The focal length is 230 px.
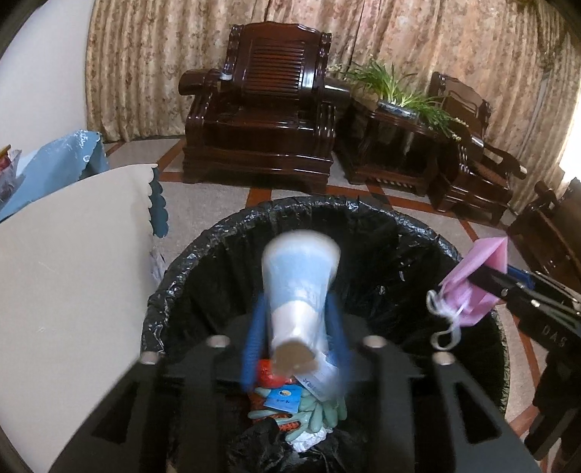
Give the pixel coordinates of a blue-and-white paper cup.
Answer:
(299, 284)

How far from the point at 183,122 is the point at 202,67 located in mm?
517

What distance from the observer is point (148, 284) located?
0.667 ft

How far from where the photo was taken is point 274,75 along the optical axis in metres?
1.33

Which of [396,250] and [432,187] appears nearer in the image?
[396,250]

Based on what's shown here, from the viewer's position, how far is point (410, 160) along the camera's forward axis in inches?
65.75

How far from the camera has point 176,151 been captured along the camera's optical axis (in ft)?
5.05

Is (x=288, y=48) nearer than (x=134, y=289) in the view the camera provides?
No

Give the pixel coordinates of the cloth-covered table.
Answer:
(67, 258)

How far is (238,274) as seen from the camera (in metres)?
0.23

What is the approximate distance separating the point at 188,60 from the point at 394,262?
6.809 ft

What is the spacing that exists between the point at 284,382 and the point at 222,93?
4.892 feet

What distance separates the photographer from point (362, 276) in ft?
0.98

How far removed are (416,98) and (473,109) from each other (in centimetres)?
96.1

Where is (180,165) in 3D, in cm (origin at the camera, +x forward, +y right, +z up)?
(137.2, -72.4, 46.7)

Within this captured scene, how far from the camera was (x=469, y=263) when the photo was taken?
125 mm

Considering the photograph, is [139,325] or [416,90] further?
[416,90]

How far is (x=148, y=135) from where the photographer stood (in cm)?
173.9

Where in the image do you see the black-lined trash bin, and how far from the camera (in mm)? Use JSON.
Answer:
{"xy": [371, 224], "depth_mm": 267}

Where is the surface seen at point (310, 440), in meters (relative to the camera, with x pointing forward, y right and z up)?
(0.249, 0.027, -0.303)
